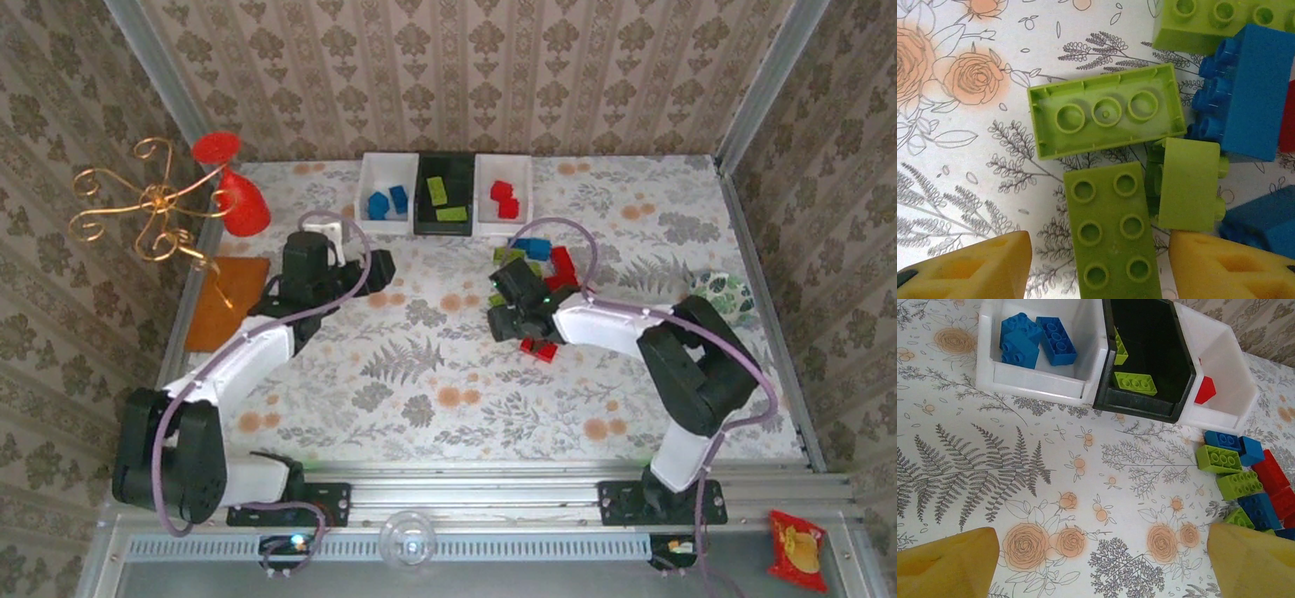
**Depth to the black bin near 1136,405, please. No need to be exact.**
approximately 0.29 metres

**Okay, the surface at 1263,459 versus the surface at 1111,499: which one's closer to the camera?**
the surface at 1111,499

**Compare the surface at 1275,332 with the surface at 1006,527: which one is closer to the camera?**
the surface at 1006,527

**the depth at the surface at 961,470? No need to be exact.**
approximately 0.22 metres

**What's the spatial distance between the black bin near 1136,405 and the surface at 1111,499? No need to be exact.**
approximately 0.12 metres

